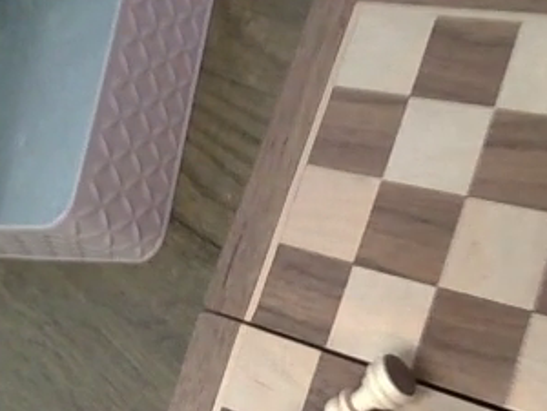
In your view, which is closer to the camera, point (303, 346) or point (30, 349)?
point (303, 346)

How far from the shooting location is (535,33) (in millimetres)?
222

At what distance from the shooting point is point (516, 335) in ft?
0.64

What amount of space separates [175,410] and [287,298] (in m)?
0.06

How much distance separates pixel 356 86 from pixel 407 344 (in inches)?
3.69

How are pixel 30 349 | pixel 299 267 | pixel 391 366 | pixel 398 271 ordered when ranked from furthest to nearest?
pixel 30 349 → pixel 299 267 → pixel 398 271 → pixel 391 366

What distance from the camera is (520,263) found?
0.657ft

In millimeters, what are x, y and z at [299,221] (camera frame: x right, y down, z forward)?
(10, 6, 248)

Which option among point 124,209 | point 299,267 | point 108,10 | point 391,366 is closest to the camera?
point 391,366

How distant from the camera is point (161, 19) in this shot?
0.31 m

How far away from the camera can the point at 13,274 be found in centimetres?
36.0

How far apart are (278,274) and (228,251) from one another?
0.02m

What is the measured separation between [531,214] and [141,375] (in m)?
0.17

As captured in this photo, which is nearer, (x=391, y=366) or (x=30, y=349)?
(x=391, y=366)

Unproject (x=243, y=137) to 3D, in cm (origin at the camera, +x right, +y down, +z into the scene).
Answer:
(-1.2, -2.8, 30.8)

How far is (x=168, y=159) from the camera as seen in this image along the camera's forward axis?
315 millimetres

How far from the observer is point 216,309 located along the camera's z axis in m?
0.26

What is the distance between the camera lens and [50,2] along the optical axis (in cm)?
41.0

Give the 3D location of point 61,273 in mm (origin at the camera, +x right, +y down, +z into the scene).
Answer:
(-97, 32, 343)

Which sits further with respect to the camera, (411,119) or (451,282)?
(411,119)

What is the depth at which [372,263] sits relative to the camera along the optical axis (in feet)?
0.74

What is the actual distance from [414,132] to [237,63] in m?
0.11

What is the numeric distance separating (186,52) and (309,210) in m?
0.11
